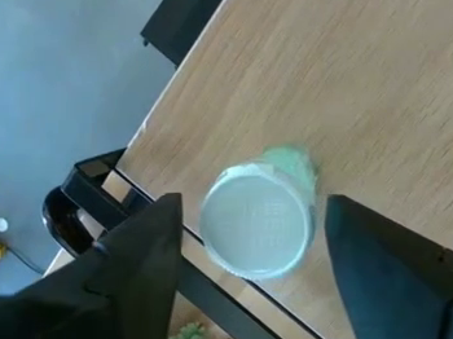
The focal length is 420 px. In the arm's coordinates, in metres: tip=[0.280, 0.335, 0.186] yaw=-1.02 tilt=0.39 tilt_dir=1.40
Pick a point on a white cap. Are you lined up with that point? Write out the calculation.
White cap: at (258, 220)
Going straight down, the gripper lands at: (262, 214)
Gap right in the picture ≈ 0.002 m
Gap up in the picture ≈ 0.002 m
Picture right, in the arm's axes = (cos(yaw), sin(yaw)) = (cos(-1.02), sin(-1.02)) = (0.523, -0.852)
Picture up, in the arm's axes = (-sin(yaw), cos(yaw)) = (0.852, 0.523)
Move = gap right · picture right + gap up · picture up = 0.002 · (0.523, -0.852) + 0.002 · (0.852, 0.523) = (0.003, -0.001) m
Goal = tip + move = (0.280, 0.335) + (0.003, -0.001) = (0.283, 0.334) m
Length of the move = √(0.003² + (-0.001)²) = 0.003 m
Lined up (within 0.02 m)? 0.003 < 0.02, so yes
